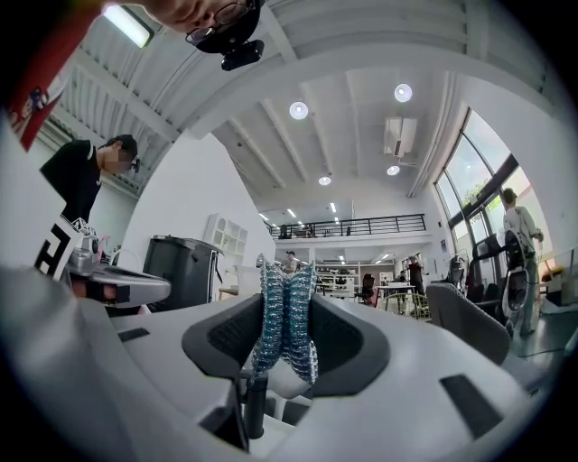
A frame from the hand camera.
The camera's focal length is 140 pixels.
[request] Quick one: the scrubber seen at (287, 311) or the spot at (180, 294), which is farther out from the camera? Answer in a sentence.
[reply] The spot at (180, 294) is the more distant one.
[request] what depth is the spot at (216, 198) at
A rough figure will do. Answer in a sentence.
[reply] The depth is 2.3 m.
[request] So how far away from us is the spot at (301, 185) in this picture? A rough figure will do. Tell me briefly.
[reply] 5.5 m from the camera.
